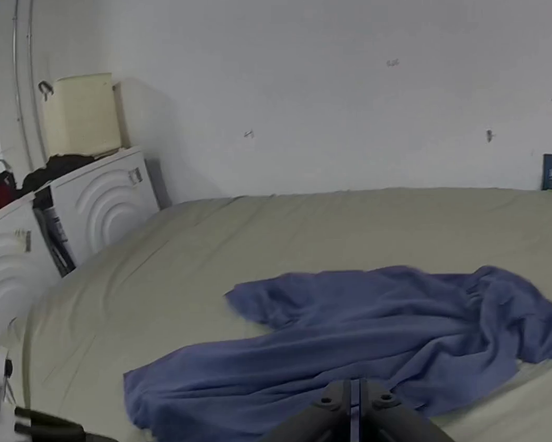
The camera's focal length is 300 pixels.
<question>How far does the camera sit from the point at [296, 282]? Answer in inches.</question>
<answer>20.6 in</answer>
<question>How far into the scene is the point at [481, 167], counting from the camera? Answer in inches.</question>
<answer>35.7 in</answer>
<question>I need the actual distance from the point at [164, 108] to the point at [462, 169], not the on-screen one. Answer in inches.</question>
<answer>56.9 in</answer>
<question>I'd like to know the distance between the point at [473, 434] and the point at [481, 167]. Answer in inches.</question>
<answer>39.3 in</answer>
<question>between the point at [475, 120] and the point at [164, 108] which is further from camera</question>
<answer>the point at [164, 108]</answer>
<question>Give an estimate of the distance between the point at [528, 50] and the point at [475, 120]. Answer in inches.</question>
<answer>13.8 in</answer>
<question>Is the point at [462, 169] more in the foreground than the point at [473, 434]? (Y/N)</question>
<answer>N</answer>
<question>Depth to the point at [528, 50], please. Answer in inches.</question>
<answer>26.3 in</answer>
